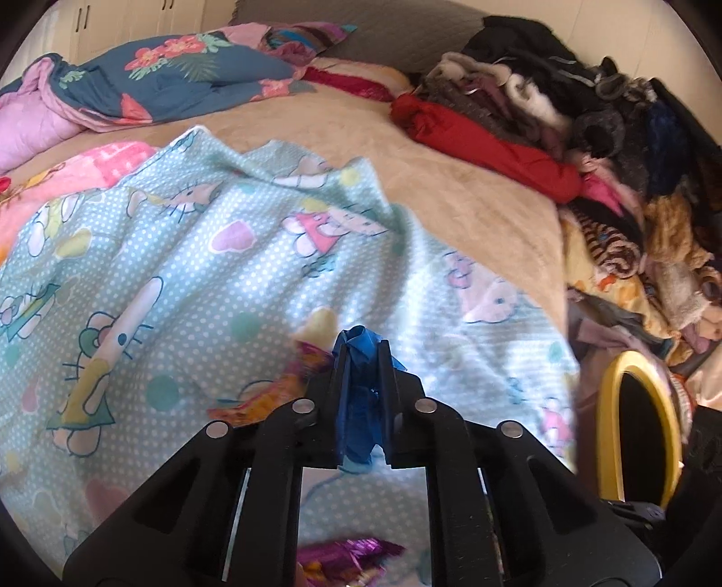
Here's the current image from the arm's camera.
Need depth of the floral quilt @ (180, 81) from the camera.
38.2 centimetres

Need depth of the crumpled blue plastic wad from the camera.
10.6 centimetres

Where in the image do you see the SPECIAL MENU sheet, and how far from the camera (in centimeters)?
can't see any SPECIAL MENU sheet

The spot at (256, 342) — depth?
16.1 centimetres

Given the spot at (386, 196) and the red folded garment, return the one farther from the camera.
the red folded garment

